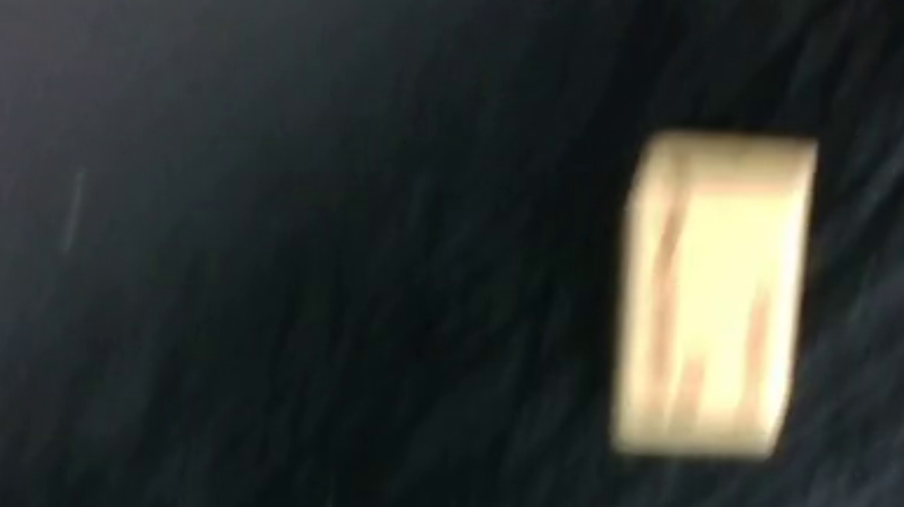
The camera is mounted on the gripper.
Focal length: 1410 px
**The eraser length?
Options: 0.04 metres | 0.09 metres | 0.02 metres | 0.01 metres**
0.04 metres

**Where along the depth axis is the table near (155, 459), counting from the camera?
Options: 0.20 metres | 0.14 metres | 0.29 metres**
0.20 metres

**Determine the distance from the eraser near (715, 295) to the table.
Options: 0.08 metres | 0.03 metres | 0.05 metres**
0.08 metres

